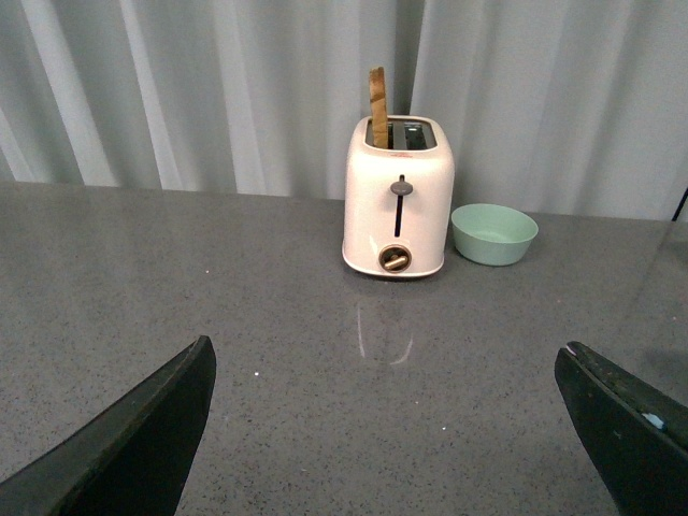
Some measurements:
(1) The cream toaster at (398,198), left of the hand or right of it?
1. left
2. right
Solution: 2
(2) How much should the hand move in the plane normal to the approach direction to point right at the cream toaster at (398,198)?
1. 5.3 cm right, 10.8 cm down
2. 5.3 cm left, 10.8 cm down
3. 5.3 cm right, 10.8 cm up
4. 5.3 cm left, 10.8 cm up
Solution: 1
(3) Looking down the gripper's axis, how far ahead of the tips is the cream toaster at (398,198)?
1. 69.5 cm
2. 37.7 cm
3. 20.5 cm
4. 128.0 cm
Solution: 2
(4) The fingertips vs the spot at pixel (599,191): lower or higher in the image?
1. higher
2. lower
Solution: 2
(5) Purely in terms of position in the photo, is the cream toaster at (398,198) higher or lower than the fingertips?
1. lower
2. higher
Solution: 2
